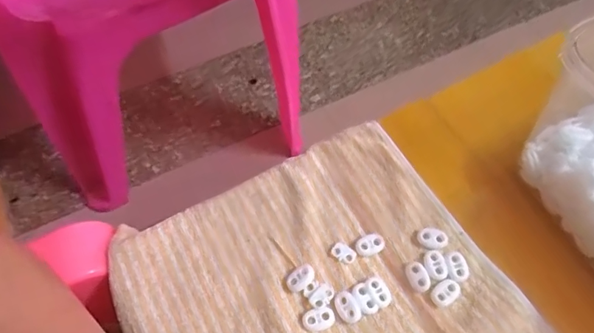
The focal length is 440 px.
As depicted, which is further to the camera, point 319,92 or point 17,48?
point 319,92

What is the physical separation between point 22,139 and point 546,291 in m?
0.975

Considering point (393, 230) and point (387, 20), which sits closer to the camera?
point (393, 230)

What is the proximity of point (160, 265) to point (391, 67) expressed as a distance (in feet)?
2.944

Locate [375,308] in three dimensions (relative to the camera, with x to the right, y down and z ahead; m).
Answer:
(0.056, 0.101, 0.314)

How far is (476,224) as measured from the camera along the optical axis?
395mm

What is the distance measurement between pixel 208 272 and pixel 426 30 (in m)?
1.024

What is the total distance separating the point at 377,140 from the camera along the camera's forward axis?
0.383 metres

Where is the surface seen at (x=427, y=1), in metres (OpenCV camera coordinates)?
(0.364, -0.461, 1.236)

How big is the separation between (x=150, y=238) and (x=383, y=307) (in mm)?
182

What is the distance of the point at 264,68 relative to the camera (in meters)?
1.038

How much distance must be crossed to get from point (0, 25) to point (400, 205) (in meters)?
0.594

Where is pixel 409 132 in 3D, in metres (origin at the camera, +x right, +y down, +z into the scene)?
(0.100, -0.030, 0.393)

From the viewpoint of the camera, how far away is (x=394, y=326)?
1.023 ft

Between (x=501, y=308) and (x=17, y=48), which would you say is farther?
(x=17, y=48)

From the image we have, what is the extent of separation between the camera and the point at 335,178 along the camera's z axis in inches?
14.47

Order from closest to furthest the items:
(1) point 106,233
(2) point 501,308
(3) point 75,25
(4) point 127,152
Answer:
(2) point 501,308 < (1) point 106,233 < (3) point 75,25 < (4) point 127,152

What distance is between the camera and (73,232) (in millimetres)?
348

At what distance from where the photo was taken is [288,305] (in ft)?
1.037

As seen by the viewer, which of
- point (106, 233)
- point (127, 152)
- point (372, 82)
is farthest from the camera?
point (372, 82)

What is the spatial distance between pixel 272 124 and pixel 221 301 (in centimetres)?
70.8

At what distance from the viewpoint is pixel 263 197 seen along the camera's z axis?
36.2cm

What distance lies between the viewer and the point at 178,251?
1.108ft
